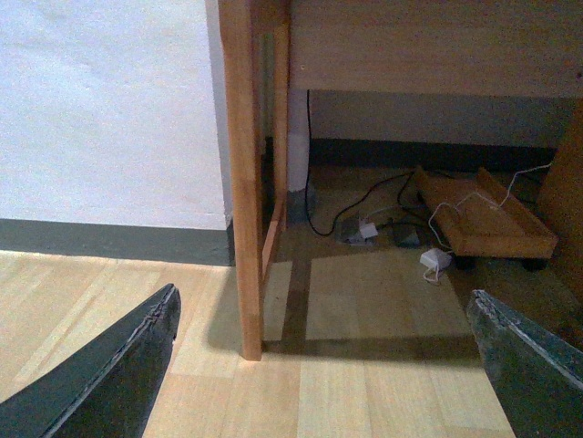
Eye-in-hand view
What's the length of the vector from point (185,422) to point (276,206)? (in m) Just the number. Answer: 0.581
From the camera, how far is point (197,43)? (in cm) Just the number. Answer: 67.2
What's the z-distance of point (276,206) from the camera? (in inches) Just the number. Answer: 40.1
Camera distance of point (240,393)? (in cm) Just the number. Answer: 64.2
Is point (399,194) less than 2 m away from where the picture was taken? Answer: yes
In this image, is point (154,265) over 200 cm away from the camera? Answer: no
